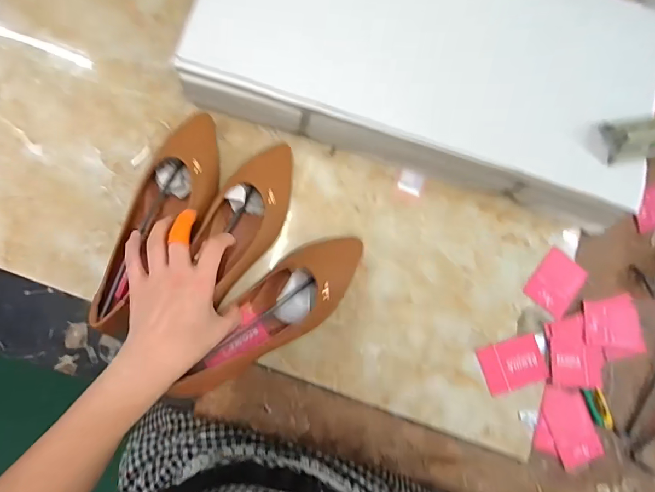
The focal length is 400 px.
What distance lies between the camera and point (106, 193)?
45.0 cm

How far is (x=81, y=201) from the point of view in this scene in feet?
1.453

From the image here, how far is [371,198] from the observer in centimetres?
49.8

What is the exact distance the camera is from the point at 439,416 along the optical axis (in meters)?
0.474

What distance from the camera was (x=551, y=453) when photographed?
1.618 ft

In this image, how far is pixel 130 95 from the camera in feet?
1.539

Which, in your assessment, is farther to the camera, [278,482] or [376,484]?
[376,484]

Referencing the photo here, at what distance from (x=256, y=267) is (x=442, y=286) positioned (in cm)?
22.6

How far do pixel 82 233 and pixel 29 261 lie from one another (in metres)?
0.067

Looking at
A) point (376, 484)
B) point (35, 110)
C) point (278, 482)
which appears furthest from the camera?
point (376, 484)

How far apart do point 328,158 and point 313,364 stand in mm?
251

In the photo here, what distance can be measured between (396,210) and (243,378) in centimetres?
27.1

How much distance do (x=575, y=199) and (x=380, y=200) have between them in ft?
0.684

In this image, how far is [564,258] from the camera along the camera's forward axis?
52.7cm

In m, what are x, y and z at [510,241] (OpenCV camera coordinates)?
(0.226, -0.005, 0.525)

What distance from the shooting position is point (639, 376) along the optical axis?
1.752 feet

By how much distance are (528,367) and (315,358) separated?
0.252 meters

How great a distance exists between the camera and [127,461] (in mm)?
478

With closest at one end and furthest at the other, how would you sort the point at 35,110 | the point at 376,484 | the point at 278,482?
1. the point at 278,482
2. the point at 35,110
3. the point at 376,484

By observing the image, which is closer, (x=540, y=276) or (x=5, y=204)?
(x=5, y=204)

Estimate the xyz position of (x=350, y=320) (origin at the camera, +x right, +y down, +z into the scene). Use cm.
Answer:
(2.5, 8.7, 47.5)

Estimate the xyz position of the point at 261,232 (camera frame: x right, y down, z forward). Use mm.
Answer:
(-75, -16, 442)

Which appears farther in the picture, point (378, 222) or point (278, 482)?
point (378, 222)
